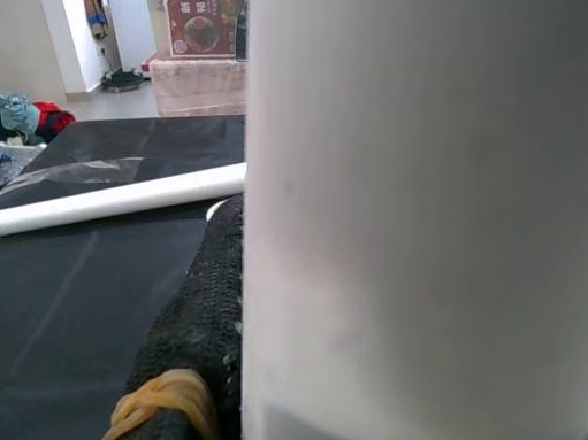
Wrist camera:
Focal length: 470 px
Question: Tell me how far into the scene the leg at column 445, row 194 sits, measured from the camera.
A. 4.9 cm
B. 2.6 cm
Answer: A. 4.9 cm

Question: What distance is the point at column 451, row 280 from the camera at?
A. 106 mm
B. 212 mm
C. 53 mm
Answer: C. 53 mm

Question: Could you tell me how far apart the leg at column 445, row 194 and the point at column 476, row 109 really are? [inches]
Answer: 0.4 in

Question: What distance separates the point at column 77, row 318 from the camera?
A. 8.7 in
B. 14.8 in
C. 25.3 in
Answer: B. 14.8 in

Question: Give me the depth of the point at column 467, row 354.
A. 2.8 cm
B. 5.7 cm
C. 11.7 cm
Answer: B. 5.7 cm

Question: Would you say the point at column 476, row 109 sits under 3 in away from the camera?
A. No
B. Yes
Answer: B. Yes

